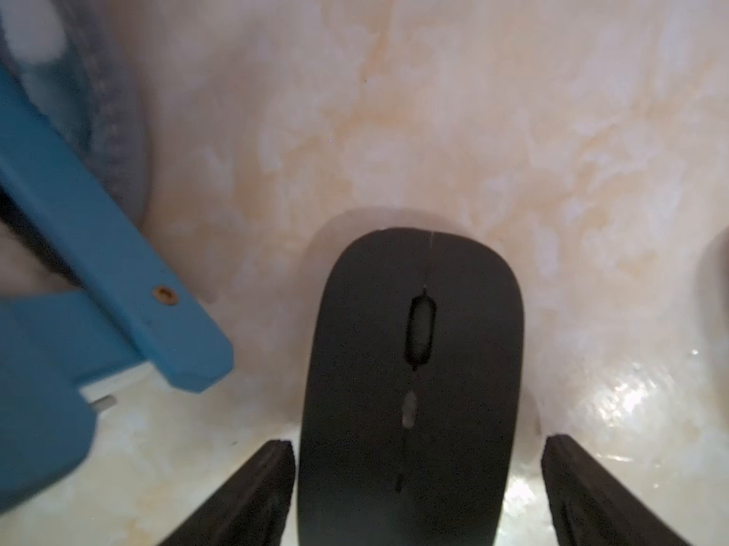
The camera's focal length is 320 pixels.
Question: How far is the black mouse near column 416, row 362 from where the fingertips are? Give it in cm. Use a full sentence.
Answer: The distance from the fingertips to the black mouse near column 416, row 362 is 3.3 cm.

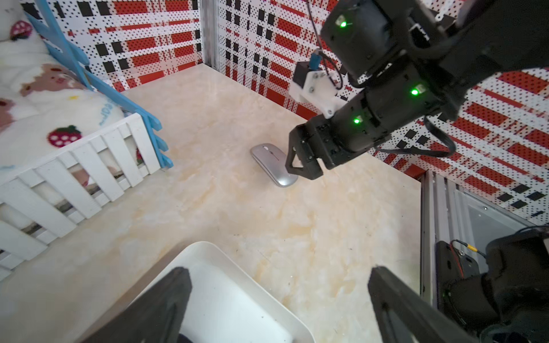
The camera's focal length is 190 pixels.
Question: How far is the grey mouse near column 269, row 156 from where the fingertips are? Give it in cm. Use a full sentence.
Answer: The distance from the fingertips to the grey mouse near column 269, row 156 is 30.0 cm.

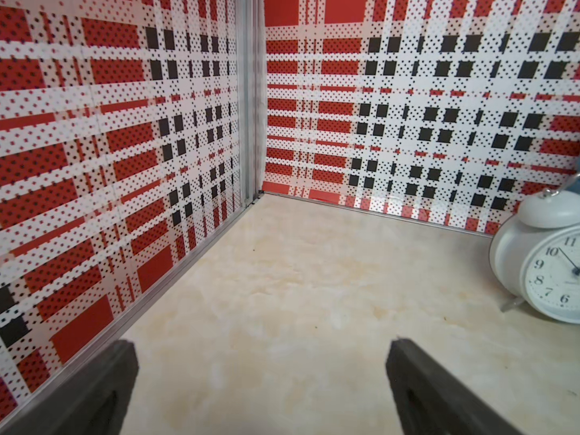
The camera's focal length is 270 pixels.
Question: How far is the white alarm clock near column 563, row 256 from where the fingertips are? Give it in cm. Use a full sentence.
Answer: The distance from the fingertips to the white alarm clock near column 563, row 256 is 35.4 cm.

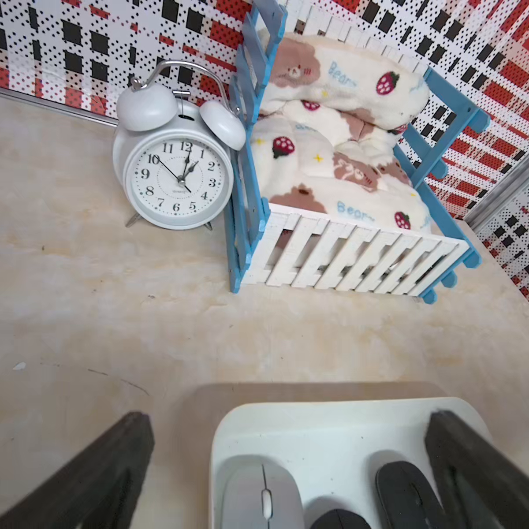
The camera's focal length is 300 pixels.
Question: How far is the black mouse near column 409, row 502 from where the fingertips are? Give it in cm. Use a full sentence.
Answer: The distance from the fingertips to the black mouse near column 409, row 502 is 20.5 cm.

